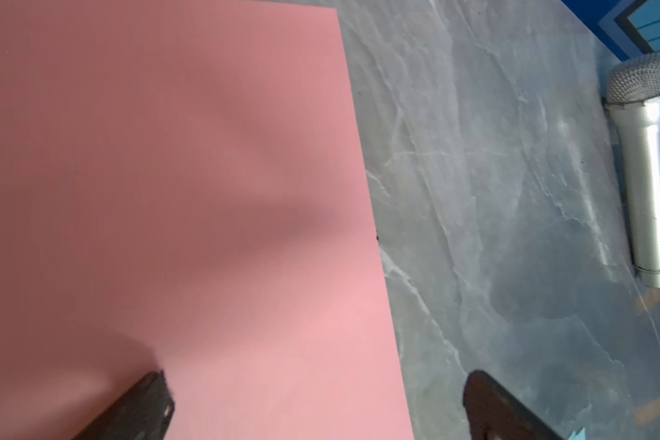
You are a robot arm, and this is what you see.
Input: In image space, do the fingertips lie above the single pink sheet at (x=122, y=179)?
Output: no
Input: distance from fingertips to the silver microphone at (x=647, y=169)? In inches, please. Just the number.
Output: 15.7
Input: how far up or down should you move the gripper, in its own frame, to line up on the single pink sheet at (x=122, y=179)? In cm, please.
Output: 5.4 up
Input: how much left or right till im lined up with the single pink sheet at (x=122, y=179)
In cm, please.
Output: 5.8 to the left
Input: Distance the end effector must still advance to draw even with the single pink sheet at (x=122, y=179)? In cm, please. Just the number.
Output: 2.5
